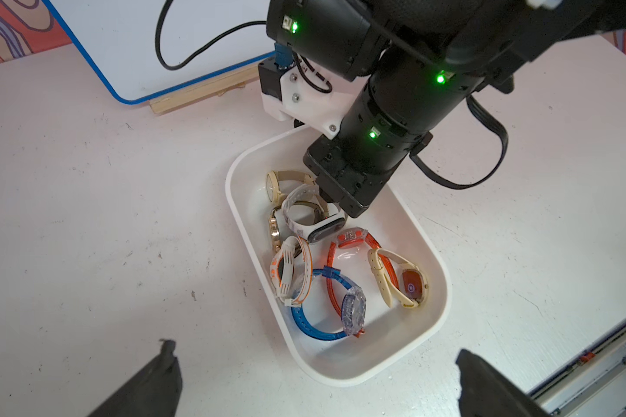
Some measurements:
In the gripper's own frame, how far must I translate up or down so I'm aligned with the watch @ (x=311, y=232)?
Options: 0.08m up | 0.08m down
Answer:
0.08m down
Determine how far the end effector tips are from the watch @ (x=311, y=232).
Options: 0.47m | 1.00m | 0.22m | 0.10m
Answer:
0.22m
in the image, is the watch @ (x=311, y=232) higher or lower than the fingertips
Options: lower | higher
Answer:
higher
